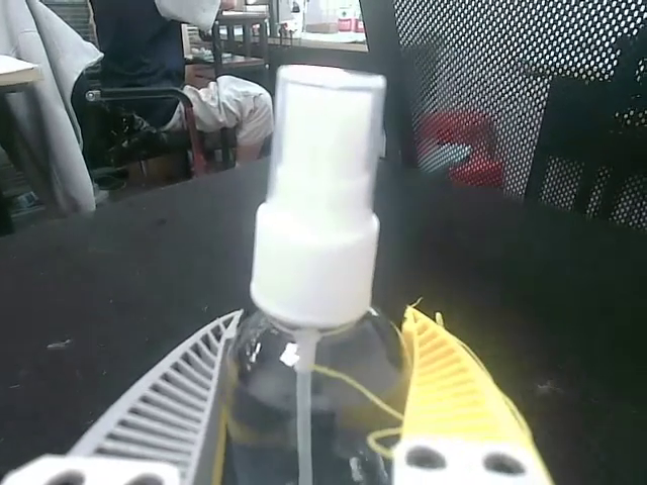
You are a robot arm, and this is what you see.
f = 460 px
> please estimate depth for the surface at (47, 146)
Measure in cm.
It's about 147.5 cm away.
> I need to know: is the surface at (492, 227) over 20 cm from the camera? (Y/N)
Y
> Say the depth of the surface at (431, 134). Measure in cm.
43.3 cm, roughly.
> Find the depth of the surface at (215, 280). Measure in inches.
That's 11.3 in.
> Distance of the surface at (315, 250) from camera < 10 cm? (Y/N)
Y
